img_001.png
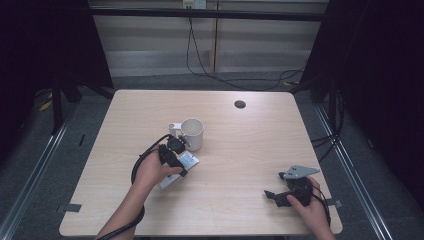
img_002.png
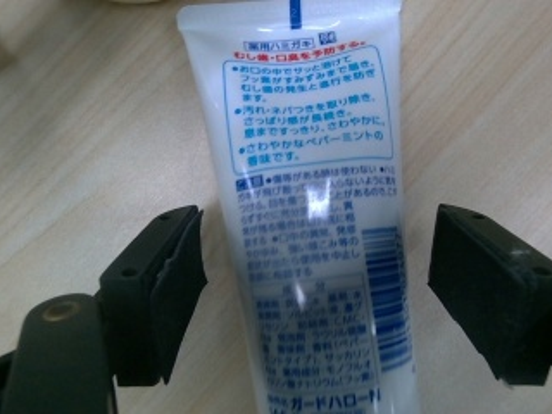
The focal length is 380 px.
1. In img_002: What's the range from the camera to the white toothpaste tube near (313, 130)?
0.094 m
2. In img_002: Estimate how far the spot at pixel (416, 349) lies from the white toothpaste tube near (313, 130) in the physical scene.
0.078 m
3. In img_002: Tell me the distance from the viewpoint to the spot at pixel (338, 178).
0.091 m
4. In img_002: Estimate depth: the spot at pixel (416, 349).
0.118 m
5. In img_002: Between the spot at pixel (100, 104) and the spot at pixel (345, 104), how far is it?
0.071 m
